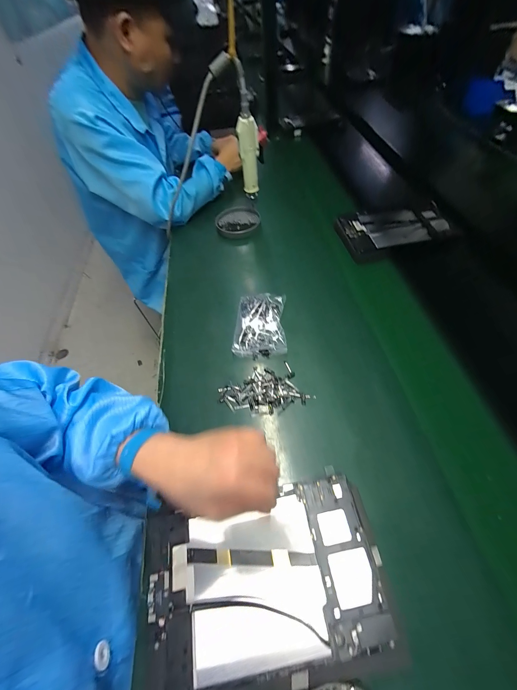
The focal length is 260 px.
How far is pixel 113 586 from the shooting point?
0.265 m

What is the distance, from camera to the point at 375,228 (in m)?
0.634

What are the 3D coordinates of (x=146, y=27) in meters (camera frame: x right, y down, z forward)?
(-0.222, -0.627, 0.519)

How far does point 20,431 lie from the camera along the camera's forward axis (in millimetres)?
245

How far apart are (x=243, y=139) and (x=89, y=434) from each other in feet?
2.025

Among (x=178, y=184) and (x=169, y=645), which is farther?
(x=178, y=184)

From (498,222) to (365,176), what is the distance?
0.551 metres

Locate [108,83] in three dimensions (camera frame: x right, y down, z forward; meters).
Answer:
(-0.333, -0.579, 0.582)

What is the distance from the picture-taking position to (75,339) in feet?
5.036

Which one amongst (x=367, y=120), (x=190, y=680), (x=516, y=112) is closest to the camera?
(x=190, y=680)

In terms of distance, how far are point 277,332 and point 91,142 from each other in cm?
58.6

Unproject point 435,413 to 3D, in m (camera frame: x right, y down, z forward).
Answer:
(0.551, 0.213, 0.820)

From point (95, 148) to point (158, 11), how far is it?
292 mm

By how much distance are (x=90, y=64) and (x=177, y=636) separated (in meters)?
0.975

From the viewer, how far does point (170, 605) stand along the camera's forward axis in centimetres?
27.3

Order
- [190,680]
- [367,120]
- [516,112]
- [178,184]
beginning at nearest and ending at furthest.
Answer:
[190,680]
[178,184]
[516,112]
[367,120]

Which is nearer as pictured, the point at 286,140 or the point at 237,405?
the point at 237,405

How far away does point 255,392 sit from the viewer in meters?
0.423

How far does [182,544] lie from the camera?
0.992 ft

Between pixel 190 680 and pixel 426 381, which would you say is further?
pixel 426 381

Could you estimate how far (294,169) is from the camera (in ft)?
3.586

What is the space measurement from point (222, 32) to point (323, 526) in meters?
1.055

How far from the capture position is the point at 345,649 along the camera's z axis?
245 mm
